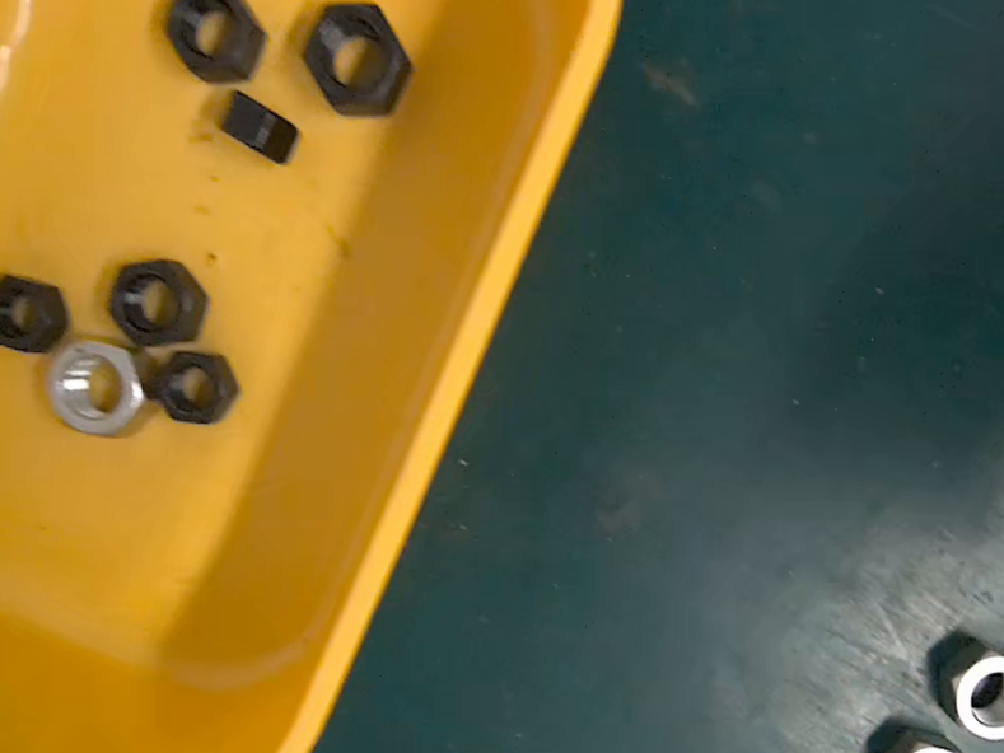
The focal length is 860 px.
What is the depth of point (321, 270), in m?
0.236
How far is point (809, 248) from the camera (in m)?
0.241
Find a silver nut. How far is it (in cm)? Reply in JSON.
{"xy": [90, 374], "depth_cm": 23.5}
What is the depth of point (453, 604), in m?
0.252
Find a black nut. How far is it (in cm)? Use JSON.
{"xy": [362, 93], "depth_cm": 21.7}
